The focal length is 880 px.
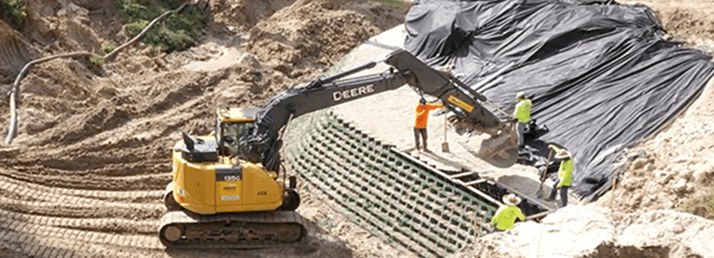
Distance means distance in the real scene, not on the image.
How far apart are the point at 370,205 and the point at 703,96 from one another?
6387 mm

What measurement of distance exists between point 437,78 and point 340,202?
3.12m

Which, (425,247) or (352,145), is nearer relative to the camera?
(425,247)

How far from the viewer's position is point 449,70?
614 inches

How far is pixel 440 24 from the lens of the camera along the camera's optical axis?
854 inches

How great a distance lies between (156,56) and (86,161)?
600cm

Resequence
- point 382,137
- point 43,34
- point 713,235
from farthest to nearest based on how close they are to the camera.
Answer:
point 43,34 > point 382,137 > point 713,235

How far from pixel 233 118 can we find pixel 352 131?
13.7ft

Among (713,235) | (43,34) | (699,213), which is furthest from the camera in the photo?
(43,34)

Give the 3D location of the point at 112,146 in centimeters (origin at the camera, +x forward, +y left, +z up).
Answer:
(1812, 503, -37)

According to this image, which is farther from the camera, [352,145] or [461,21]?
[461,21]

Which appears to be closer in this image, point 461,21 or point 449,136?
point 449,136

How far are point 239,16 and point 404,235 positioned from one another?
1290 centimetres

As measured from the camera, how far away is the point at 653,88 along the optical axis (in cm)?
1700

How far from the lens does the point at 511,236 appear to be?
8219mm

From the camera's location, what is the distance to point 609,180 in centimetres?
1483

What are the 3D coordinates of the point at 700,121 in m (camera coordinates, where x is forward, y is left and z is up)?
(14.89, -5.82, 0.13)

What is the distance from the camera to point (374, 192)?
16172 mm

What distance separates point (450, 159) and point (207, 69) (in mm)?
8517

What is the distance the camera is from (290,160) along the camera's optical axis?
1794cm

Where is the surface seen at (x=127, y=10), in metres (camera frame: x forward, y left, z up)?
(24.69, 6.43, 3.32)

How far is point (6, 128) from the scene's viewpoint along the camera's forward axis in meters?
18.2

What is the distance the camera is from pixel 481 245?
843 centimetres
